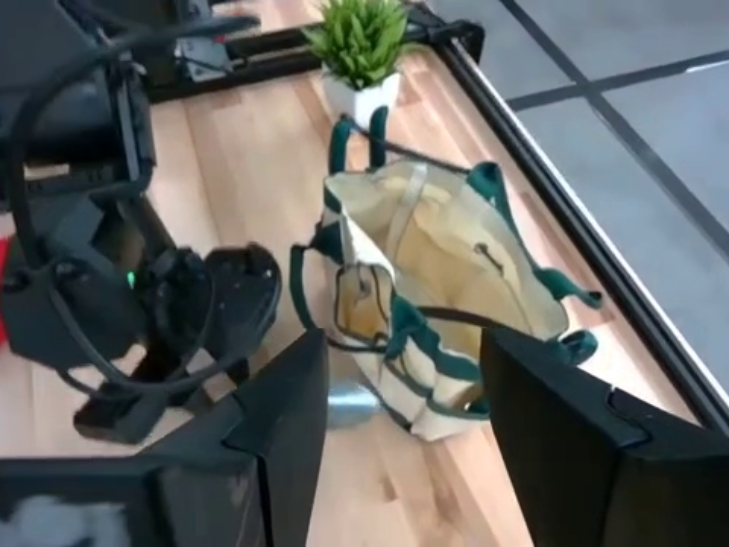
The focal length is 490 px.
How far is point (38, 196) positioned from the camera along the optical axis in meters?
0.237

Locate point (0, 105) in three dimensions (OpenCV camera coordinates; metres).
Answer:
(-0.179, -0.083, 0.241)

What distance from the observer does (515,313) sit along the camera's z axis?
1.130 ft

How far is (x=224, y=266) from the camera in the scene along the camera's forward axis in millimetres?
319

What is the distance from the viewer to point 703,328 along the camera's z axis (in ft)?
4.767

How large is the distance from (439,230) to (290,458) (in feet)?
1.146

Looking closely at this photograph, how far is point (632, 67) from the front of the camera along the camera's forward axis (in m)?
2.039

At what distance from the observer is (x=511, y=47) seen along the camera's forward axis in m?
2.067

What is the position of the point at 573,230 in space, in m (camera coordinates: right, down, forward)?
(0.222, -0.046, 0.522)

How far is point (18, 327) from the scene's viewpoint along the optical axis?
0.751 ft

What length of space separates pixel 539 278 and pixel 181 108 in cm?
48.4

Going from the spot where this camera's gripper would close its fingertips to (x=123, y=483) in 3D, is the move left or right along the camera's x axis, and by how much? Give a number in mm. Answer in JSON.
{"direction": "left", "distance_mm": 28}

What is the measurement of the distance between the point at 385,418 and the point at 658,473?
1.252 feet

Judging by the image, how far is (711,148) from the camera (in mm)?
1826

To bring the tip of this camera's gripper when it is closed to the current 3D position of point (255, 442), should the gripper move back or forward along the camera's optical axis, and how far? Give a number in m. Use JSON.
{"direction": "back", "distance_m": 0.048}

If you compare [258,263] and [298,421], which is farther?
[258,263]

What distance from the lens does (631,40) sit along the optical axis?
2136 mm

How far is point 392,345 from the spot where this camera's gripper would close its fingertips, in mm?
202

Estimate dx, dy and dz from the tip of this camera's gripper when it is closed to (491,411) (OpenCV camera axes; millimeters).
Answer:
(14, 10, -10)

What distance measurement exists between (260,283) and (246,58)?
1.430ft

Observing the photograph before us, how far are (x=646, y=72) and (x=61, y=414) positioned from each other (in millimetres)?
2365

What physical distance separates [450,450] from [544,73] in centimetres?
197.1

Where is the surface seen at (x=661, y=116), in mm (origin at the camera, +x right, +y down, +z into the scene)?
(1160, -614, 1904)

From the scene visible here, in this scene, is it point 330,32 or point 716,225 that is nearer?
point 330,32

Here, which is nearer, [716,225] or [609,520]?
[609,520]

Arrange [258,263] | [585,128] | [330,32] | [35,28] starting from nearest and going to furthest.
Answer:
[35,28] < [258,263] < [330,32] < [585,128]

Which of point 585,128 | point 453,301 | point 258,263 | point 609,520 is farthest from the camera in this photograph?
point 585,128
